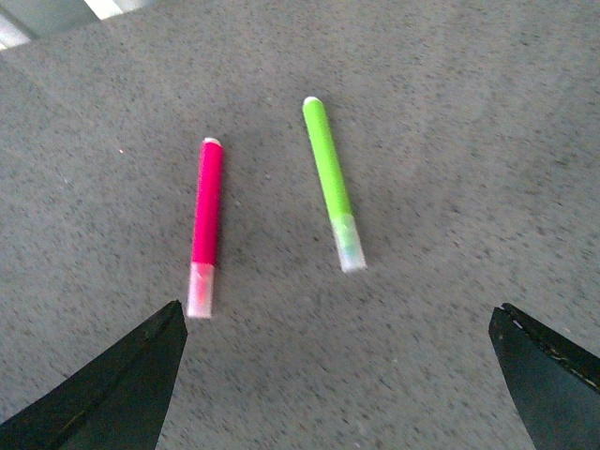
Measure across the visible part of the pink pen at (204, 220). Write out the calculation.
True span ≈ 13.3 cm
Opposite edges: (198, 317), (211, 138)
Span in the image = √((211 - 198)² + (317 - 138)²) = 179 px
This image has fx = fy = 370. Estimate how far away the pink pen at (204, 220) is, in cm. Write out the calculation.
Depth = focal length · true span / span in the image = 370 · 13.3 / 179 = 27.5 cm
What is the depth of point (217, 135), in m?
0.301
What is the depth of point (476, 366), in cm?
21.0
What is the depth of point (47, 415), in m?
0.061
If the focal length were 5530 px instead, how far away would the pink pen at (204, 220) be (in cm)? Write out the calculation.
Depth = focal length · true span / span in the image = 5530 · 13.3 / 179 = 410.9 cm
